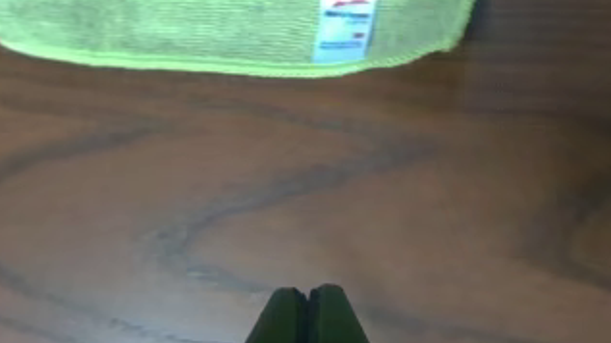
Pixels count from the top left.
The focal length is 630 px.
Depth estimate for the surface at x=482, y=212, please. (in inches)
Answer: The camera is separated from the surface at x=482, y=212 by 8.9 inches.
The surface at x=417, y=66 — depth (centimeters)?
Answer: The distance between the lens and the surface at x=417, y=66 is 23.4 centimeters.
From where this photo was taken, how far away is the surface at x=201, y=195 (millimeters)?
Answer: The surface at x=201, y=195 sits 244 millimeters from the camera.
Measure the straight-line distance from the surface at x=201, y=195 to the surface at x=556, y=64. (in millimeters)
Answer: Measured point to point, the surface at x=201, y=195 and the surface at x=556, y=64 are 141 millimeters apart.
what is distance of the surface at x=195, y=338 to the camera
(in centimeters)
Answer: From the lens, the surface at x=195, y=338 is about 23.9 centimeters away.
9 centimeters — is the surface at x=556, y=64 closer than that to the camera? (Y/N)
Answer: N
